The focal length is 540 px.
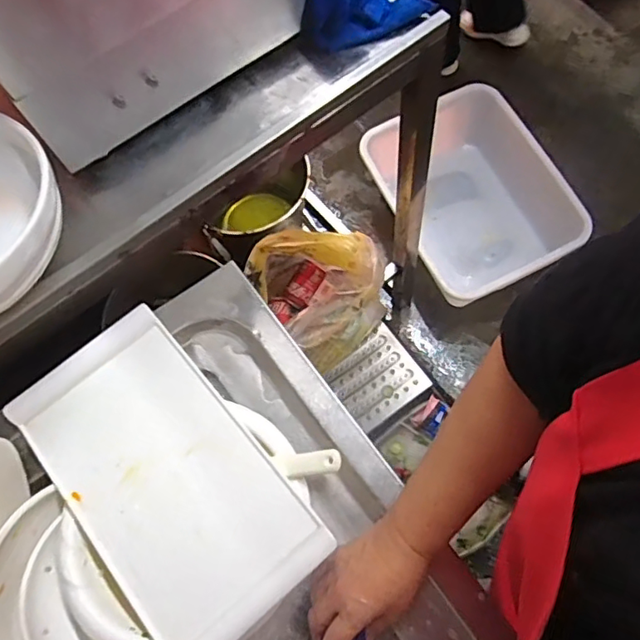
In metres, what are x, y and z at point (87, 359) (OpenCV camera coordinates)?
(-0.245, 0.044, 0.602)

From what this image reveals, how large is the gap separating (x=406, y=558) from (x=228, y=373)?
26.7 centimetres

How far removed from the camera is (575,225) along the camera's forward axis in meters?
1.291

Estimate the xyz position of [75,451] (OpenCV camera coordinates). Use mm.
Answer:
(-240, 131, 556)

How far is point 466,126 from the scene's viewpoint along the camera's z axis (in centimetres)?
144.2

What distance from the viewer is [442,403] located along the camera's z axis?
4.436 feet

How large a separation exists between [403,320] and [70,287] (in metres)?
0.952

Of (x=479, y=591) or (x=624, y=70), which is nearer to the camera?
(x=479, y=591)

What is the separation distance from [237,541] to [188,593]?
60 millimetres

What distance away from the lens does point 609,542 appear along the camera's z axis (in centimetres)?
25.0

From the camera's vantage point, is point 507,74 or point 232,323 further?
point 507,74

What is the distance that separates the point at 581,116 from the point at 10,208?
1.565 metres

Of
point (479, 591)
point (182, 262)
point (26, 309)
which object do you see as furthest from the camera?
point (182, 262)

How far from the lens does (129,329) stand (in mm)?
603

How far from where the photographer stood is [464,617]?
48.8 cm

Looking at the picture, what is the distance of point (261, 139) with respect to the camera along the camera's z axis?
0.610 metres

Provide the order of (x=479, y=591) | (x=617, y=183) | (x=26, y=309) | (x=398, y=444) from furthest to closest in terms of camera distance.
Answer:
(x=617, y=183), (x=398, y=444), (x=26, y=309), (x=479, y=591)

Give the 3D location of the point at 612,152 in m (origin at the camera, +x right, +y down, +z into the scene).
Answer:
(0.862, -0.494, 1.553)

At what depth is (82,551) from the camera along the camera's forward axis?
0.542 meters

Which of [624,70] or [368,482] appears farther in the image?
[624,70]

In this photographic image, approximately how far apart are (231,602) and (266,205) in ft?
3.281

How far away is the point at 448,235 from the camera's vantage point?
1490 millimetres

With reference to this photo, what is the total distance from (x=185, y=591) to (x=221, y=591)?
33 millimetres
